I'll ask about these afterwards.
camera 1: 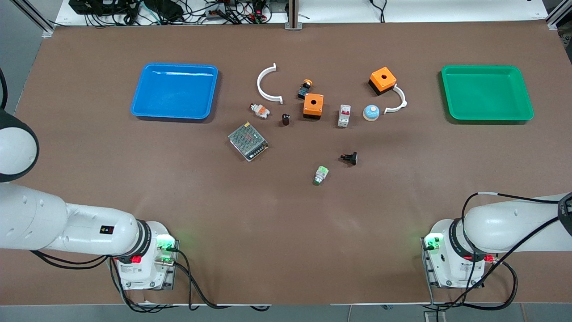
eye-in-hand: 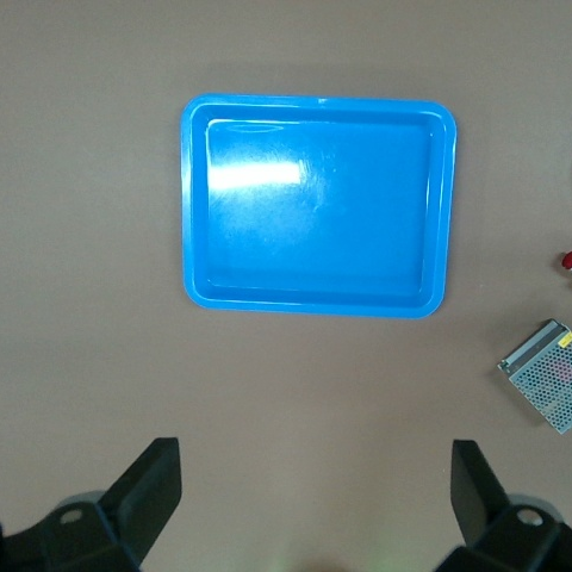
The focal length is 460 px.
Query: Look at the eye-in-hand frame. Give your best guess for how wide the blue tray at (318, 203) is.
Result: About 33 centimeters
